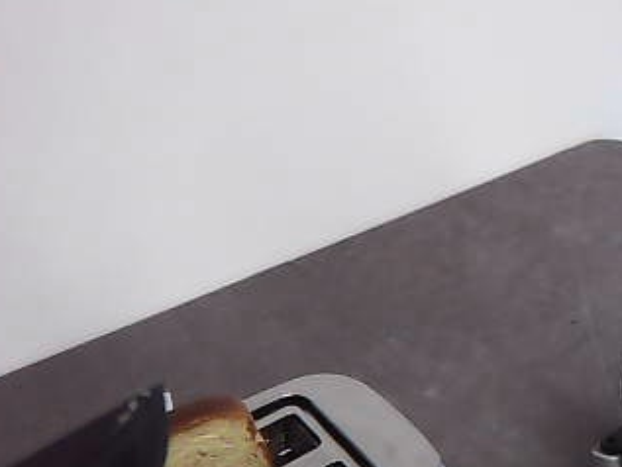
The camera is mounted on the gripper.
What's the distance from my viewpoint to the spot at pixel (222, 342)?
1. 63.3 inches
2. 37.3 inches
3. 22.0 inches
2.
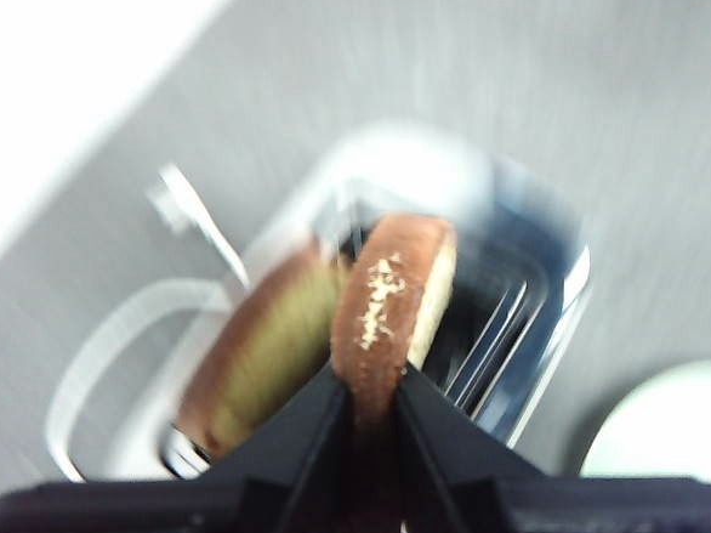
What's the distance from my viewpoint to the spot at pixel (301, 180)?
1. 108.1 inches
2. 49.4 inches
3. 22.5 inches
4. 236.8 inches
3.
